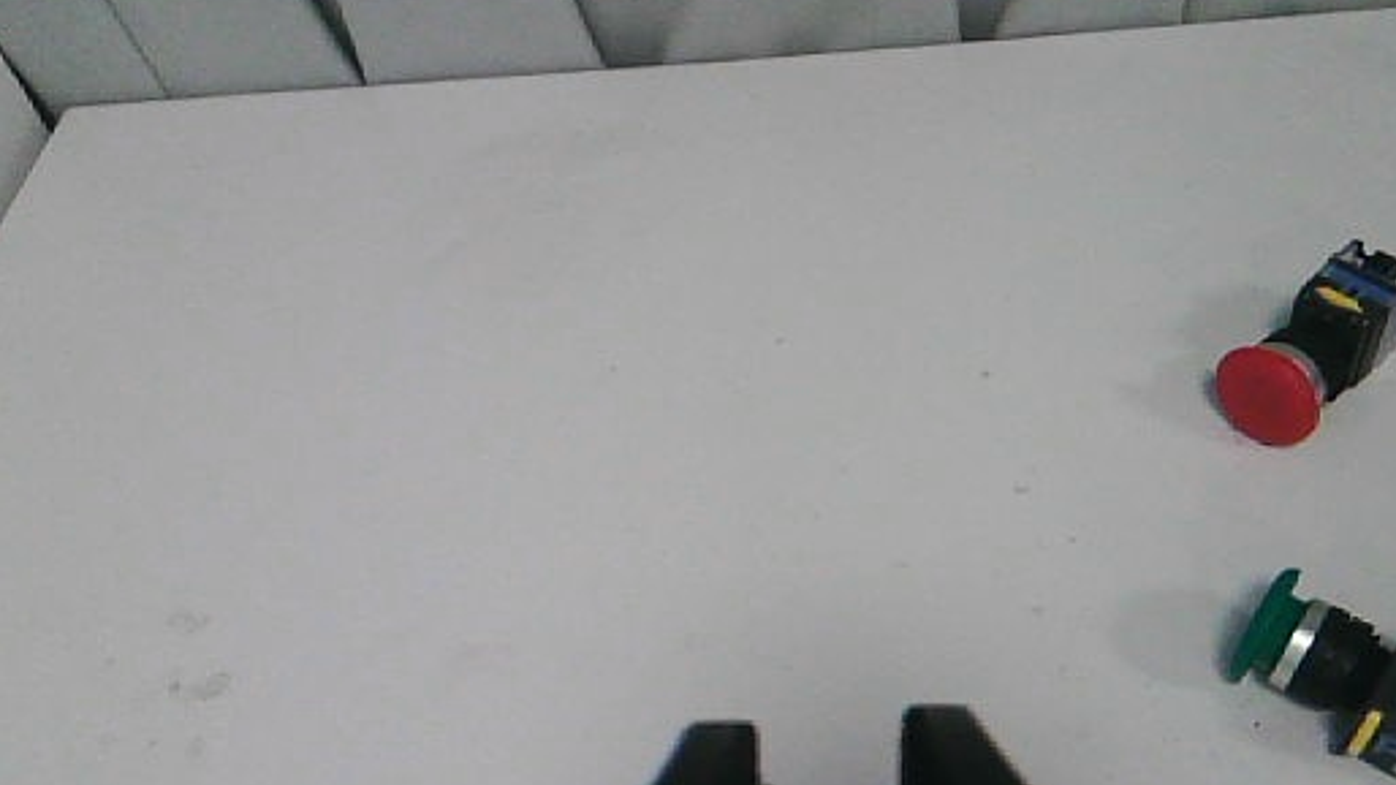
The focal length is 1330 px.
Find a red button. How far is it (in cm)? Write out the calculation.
Position in the image: (1272, 395)
Opposite edges: (1218, 395), (1321, 395)
Size in the image = 1321 - 1218 = 103 px
True size: about 3.7 cm
Distance = focal length * true size / size in the image = 1330 * 3.7 / 103 = 47.8 cm
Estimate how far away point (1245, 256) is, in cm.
53.6
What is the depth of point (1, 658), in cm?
43.9
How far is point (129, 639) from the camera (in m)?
0.441
